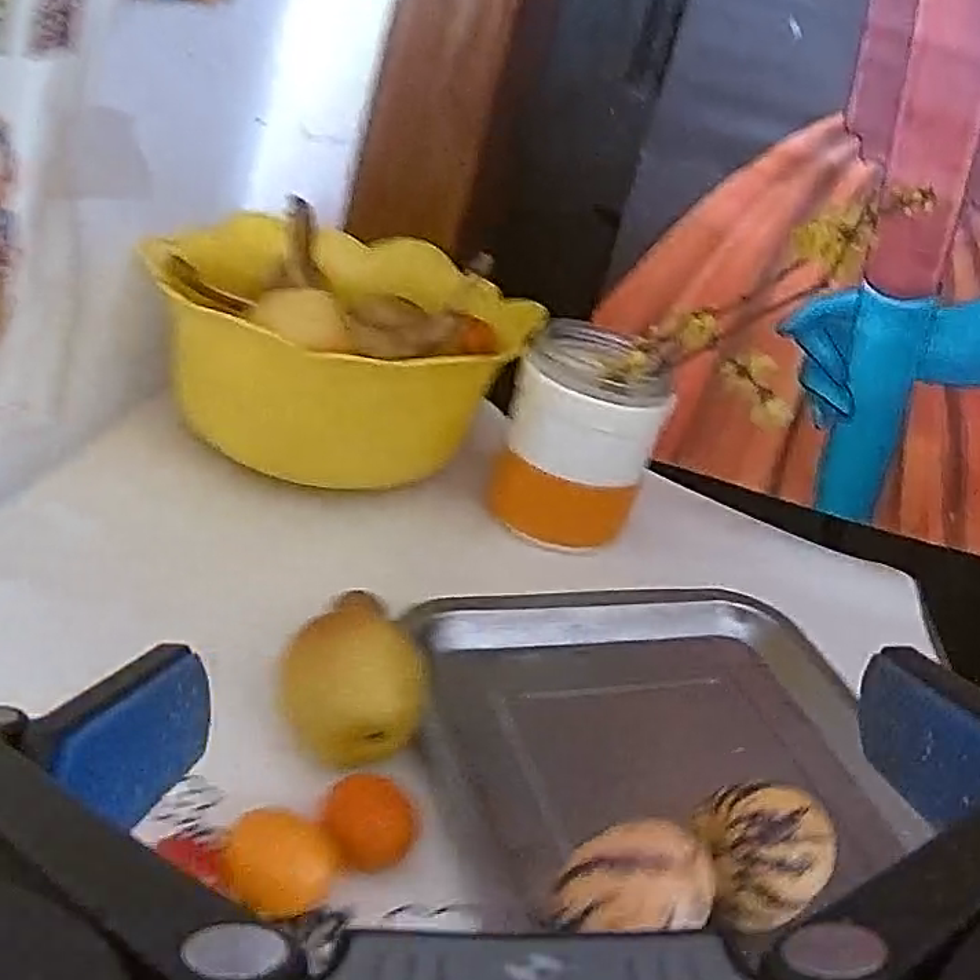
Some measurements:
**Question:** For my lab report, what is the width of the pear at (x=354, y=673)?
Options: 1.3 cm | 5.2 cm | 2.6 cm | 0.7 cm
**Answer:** 5.2 cm

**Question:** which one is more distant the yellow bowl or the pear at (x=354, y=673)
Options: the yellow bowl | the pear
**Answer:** the yellow bowl

